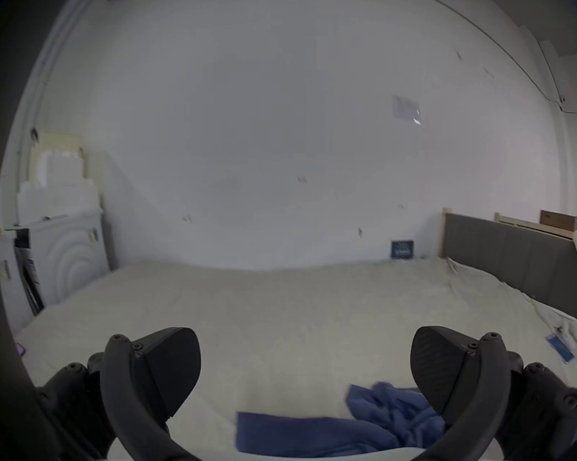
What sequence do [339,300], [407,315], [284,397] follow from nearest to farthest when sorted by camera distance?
[284,397], [407,315], [339,300]

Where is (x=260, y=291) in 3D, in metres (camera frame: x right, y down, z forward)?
(-0.118, 0.250, 0.804)

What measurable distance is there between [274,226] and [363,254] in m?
0.547

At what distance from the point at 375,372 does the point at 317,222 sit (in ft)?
2.712

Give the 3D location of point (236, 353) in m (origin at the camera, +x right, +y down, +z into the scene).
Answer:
(-0.137, 0.311, 0.445)

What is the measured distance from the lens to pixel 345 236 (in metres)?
1.122

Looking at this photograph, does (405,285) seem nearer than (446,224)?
Yes

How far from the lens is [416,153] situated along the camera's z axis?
105.1 centimetres

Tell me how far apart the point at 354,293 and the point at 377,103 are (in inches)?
42.57

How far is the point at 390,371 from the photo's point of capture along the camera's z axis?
35.5 centimetres

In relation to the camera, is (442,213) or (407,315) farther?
(442,213)

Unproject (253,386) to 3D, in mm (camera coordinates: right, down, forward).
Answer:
(-83, 332, 346)

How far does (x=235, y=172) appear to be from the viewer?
102.9 cm

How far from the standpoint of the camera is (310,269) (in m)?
1.050

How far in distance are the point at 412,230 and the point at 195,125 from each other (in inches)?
57.50

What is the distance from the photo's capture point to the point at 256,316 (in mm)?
617

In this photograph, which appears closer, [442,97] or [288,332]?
[288,332]

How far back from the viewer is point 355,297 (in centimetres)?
72.2

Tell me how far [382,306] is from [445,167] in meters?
1.121

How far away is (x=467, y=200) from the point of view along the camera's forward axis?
3.687 ft

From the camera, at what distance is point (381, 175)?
1070 millimetres

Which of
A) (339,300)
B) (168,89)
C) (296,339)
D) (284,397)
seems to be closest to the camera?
(284,397)

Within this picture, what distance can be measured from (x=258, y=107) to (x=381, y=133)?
721 mm
